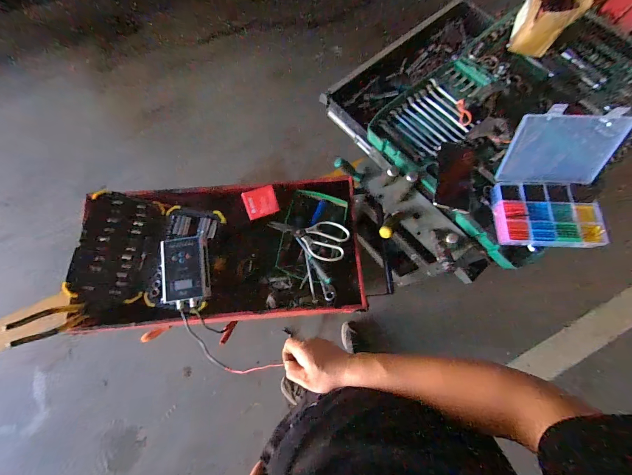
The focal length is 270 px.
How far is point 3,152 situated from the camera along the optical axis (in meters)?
1.479

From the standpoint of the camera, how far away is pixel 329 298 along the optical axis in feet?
2.122

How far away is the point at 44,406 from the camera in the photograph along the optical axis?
4.121 feet

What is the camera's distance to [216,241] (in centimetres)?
68.6

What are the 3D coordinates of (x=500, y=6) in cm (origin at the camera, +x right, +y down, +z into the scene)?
(53.8, -67.3, 79.7)

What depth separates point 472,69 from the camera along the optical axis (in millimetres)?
685

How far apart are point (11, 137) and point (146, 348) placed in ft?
4.460

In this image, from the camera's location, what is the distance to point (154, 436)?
1241 mm

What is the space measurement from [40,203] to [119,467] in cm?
147.1

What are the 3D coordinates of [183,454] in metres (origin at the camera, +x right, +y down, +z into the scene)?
(-0.595, 0.971, 1.223)

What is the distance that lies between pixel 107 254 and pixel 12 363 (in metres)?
1.239

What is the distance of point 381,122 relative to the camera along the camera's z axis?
65.4cm

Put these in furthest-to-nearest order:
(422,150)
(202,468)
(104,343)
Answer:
(104,343) > (202,468) > (422,150)

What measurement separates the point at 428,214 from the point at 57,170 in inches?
80.38

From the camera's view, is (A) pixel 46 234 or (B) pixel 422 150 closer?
(B) pixel 422 150

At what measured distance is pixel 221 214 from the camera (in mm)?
700

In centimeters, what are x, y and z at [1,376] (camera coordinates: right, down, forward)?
(-145.2, 64.2, 126.2)

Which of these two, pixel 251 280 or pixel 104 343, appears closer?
pixel 251 280

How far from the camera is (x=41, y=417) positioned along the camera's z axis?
1243mm

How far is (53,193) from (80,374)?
3.422 ft

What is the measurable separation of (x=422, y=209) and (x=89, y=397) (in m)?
1.692

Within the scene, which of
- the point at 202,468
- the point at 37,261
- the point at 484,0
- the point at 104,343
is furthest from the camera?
the point at 37,261

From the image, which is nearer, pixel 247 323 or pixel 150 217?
pixel 150 217
